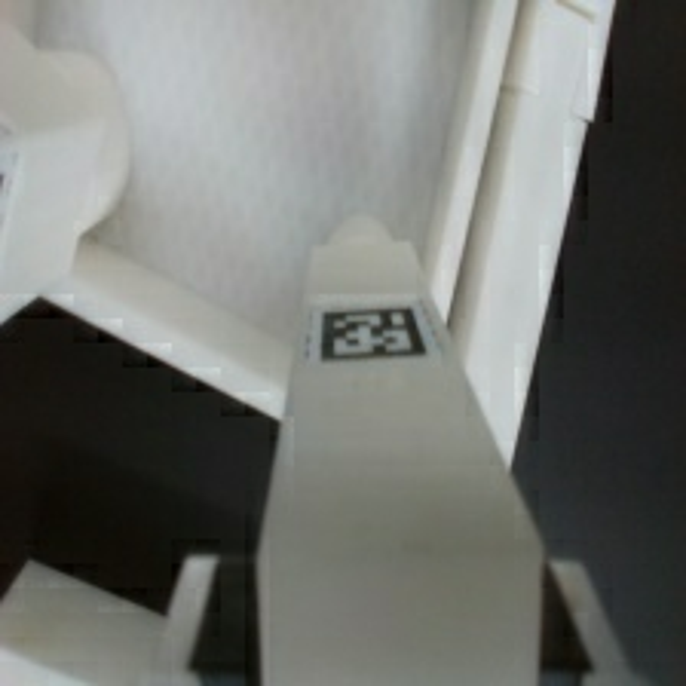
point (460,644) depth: 5.8 centimetres.
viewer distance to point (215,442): 19.3 centimetres.
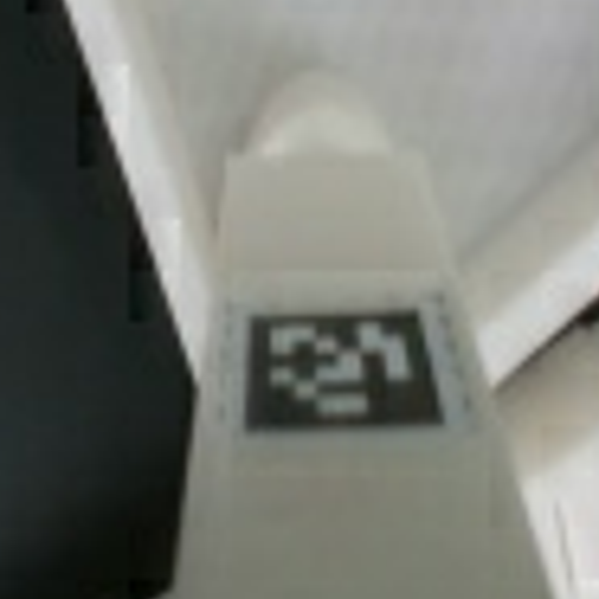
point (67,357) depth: 21.1 centimetres.
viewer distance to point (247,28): 19.9 centimetres.
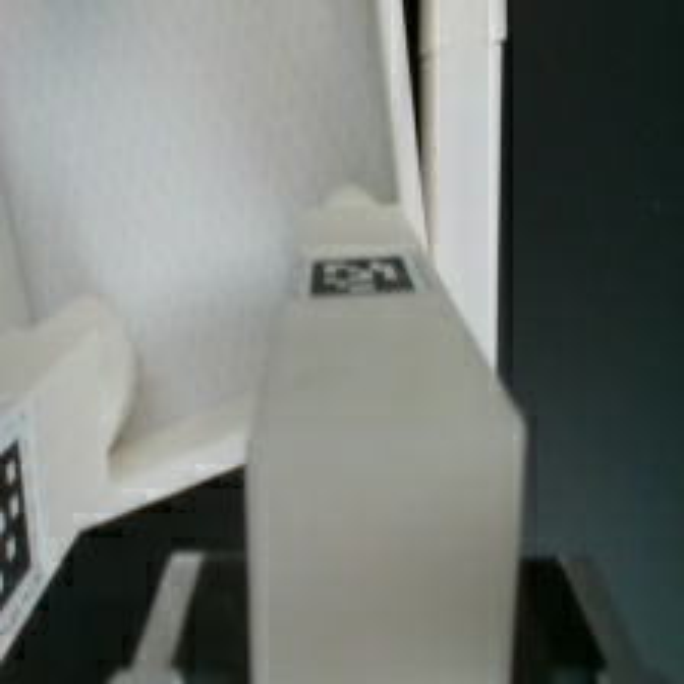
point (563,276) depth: 18.9 centimetres.
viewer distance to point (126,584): 19.1 centimetres.
